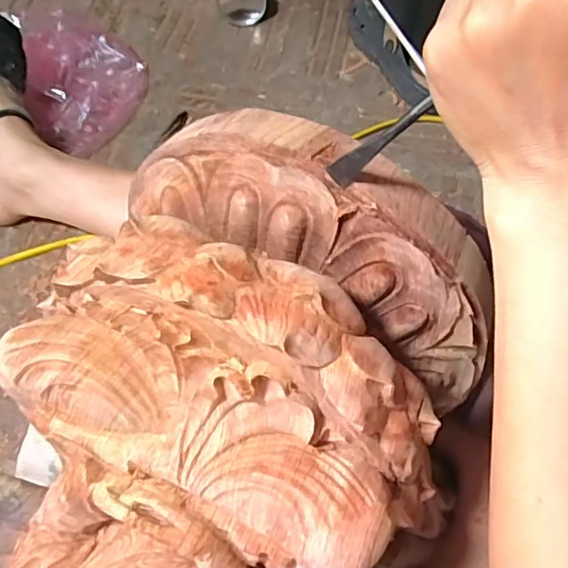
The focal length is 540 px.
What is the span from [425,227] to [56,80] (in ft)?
1.794

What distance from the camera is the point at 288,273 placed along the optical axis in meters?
0.245

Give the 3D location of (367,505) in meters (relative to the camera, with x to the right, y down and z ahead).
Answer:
(0.036, 0.095, 0.239)

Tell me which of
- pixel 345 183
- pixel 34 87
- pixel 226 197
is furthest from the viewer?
pixel 34 87

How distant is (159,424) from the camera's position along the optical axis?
282 mm

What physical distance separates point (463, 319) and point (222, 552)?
0.167 meters

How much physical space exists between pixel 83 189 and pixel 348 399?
37.2cm

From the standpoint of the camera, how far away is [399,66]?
0.616m

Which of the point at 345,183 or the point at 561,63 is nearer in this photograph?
the point at 561,63

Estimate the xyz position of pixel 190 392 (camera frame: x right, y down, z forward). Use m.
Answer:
(-0.045, 0.052, 0.272)

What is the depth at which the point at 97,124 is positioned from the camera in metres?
0.630

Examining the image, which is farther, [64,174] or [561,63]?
[64,174]

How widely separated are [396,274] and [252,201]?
8.4 cm

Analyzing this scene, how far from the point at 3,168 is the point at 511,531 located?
52.6 centimetres

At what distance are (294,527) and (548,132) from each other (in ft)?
0.610

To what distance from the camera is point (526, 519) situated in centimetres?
19.3

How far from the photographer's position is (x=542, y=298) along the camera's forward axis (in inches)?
7.19

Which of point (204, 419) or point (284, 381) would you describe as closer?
point (284, 381)

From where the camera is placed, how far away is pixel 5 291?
1.774 feet

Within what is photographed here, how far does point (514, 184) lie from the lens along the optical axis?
18.2 cm

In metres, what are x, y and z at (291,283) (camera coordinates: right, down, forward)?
(0.003, -0.001, 0.240)

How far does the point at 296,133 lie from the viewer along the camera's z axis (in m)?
0.276

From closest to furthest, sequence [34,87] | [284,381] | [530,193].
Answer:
[530,193]
[284,381]
[34,87]
